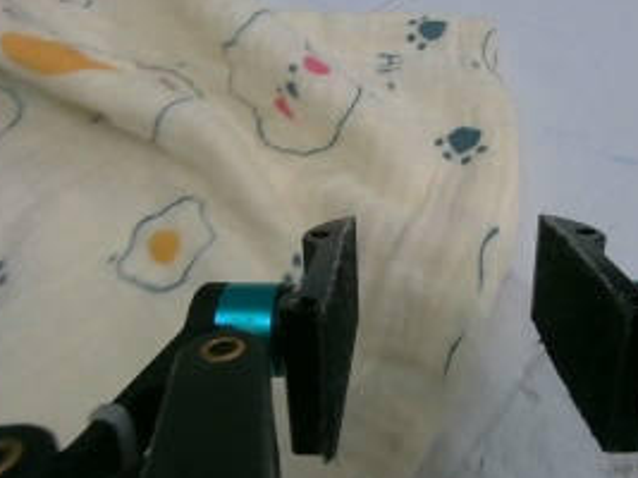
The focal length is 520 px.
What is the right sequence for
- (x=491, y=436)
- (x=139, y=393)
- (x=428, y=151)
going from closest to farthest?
(x=139, y=393) < (x=491, y=436) < (x=428, y=151)

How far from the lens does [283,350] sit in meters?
0.07

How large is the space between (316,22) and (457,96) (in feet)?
0.23

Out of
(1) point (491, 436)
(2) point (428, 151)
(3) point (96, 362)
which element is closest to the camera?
(1) point (491, 436)

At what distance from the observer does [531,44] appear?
19.5cm

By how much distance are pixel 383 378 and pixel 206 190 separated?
0.247ft

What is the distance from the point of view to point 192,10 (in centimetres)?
19.9

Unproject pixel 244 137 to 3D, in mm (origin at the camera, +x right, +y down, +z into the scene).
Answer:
(-23, -32, 170)

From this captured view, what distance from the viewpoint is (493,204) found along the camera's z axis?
0.464 feet

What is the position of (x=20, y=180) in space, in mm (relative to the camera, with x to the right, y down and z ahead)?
(-90, -18, 172)

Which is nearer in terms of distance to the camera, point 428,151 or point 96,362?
point 96,362

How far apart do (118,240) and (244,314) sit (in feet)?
0.27

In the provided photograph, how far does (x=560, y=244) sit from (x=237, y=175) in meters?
0.10

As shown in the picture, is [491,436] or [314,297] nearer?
[314,297]

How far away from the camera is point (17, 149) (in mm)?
179

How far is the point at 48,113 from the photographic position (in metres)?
0.19

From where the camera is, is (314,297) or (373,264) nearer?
(314,297)

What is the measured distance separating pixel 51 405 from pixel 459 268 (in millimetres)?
103

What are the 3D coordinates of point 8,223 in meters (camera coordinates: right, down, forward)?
(-0.088, -0.004, 0.164)

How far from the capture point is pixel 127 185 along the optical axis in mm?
165

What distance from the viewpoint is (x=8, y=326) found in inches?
5.73

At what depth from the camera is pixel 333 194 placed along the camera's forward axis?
153 mm

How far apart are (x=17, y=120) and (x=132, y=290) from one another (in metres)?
0.08
